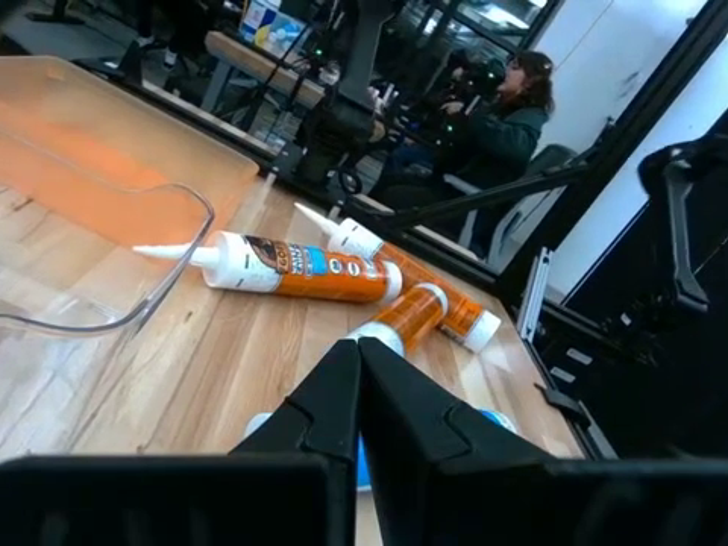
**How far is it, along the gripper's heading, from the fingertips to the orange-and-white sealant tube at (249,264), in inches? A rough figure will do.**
12 in

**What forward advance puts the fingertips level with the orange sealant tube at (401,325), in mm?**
325 mm

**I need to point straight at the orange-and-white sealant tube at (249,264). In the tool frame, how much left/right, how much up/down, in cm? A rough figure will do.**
Left: 7 cm and down: 8 cm

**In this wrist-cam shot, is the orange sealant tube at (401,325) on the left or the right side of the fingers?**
Right

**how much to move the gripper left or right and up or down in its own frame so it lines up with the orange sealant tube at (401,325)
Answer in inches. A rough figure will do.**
Right: 3 in and down: 6 in

